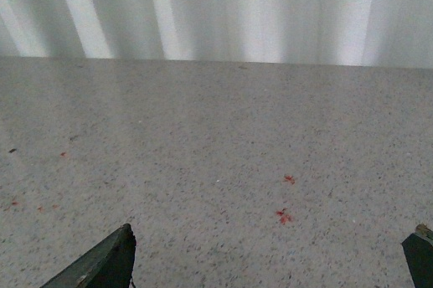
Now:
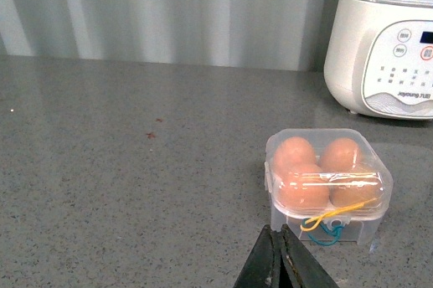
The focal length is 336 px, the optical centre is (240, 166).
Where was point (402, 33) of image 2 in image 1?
out of view
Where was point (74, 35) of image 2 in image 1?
[158, 34]
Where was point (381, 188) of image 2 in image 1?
out of view
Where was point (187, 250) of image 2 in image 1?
out of view
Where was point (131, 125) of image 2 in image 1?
[249, 187]
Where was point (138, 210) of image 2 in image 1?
out of view
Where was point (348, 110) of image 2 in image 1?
out of view
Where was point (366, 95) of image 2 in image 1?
out of view
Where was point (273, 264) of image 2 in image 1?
on the gripper
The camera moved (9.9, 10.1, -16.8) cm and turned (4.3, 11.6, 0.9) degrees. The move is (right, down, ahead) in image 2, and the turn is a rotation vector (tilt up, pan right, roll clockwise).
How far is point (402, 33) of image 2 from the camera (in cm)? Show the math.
Same point in image 1: out of view, so can't triangulate
Depth by eye ~ 42.3 cm
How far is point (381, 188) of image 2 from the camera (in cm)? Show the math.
Same point in image 1: out of view, so can't triangulate
Depth by eye ~ 26.4 cm
